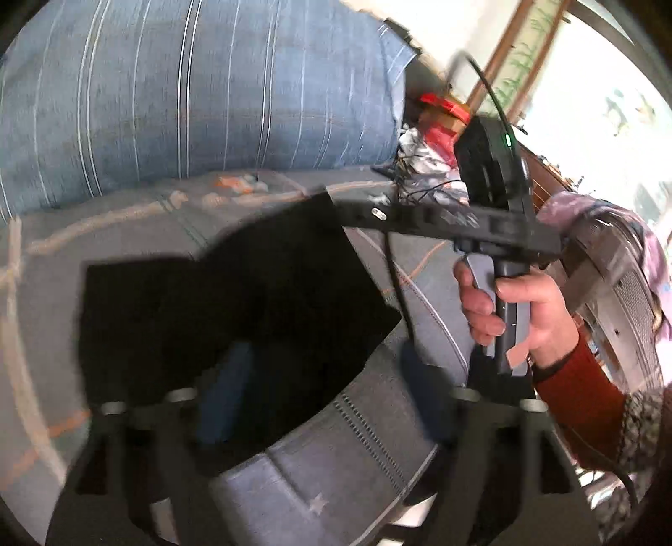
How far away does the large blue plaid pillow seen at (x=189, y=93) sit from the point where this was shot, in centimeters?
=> 26.9cm
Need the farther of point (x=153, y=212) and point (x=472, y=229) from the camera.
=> point (x=153, y=212)
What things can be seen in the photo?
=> There is a blue striped cushion, a grey patterned cover, black cloth, a hand holding a black device with a cable, and some clutter in the background.
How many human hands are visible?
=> One hand.
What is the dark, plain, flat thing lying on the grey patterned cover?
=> It looks like a piece of black cloth.
